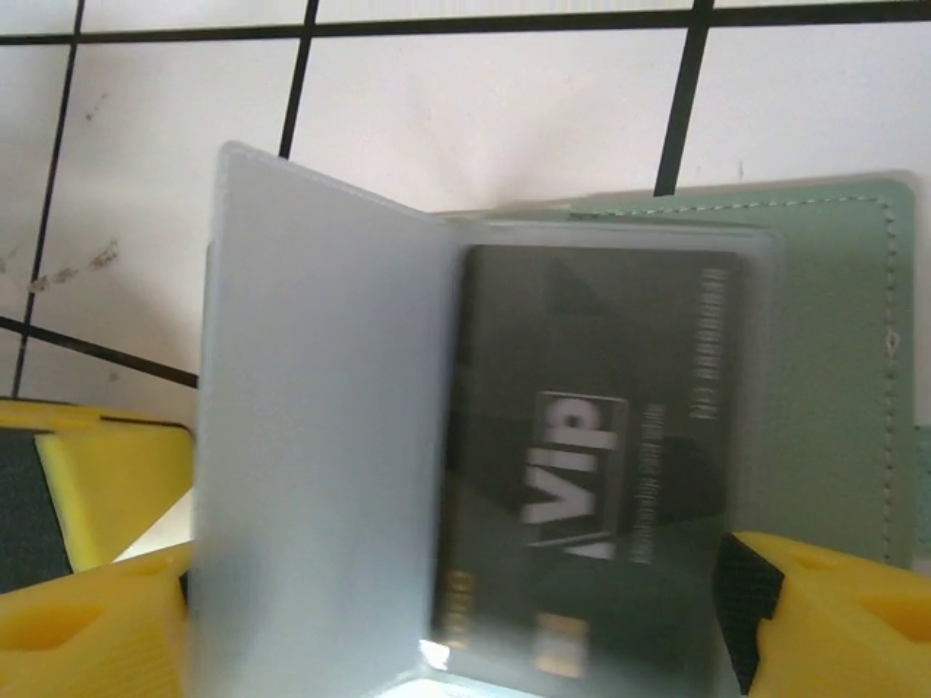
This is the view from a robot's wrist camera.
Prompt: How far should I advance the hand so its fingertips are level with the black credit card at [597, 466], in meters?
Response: about 0.019m

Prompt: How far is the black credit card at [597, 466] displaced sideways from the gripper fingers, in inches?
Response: right: 0.9in

